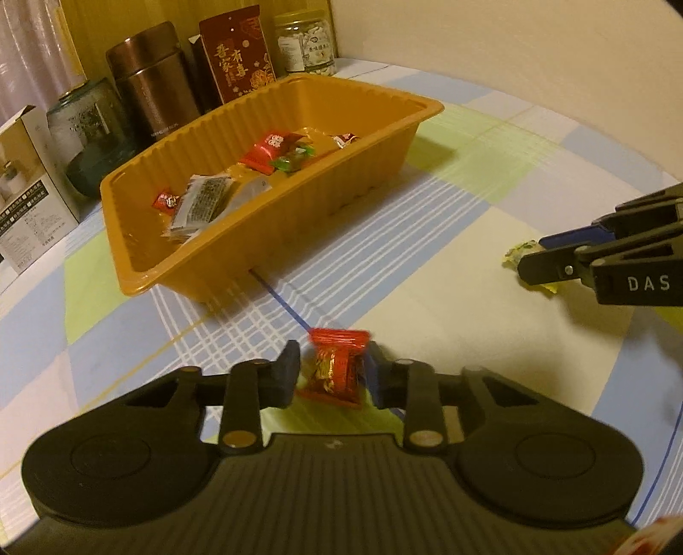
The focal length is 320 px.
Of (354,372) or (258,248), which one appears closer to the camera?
(354,372)

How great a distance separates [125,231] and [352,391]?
183 mm

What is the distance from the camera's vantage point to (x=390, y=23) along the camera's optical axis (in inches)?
18.08

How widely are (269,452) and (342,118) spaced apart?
1.088ft

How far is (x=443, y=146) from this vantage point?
0.300 metres

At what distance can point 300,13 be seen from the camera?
0.406 m

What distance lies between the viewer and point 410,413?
71 mm

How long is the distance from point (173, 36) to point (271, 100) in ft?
0.689

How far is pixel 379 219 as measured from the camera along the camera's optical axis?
0.791 feet

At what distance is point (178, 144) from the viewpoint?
28.7cm

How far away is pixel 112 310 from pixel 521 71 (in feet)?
1.951

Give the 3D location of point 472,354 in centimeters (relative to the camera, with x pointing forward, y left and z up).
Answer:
(16.1, -7.8, -4.7)

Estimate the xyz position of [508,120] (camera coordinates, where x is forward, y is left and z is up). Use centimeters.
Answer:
(33.1, -22.6, 19.2)

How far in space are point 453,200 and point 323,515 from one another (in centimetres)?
24.6

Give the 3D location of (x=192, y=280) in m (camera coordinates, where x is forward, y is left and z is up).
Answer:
(0.185, 0.087, -0.007)

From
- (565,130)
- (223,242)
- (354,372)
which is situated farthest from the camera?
(565,130)

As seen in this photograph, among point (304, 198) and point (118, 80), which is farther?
point (118, 80)

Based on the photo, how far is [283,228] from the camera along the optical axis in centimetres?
21.4

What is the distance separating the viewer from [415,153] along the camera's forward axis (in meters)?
0.295

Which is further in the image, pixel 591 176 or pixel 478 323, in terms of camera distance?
pixel 591 176

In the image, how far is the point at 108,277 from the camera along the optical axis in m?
0.249

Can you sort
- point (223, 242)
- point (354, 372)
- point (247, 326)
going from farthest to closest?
point (247, 326) > point (223, 242) > point (354, 372)

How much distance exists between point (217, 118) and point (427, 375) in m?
0.327
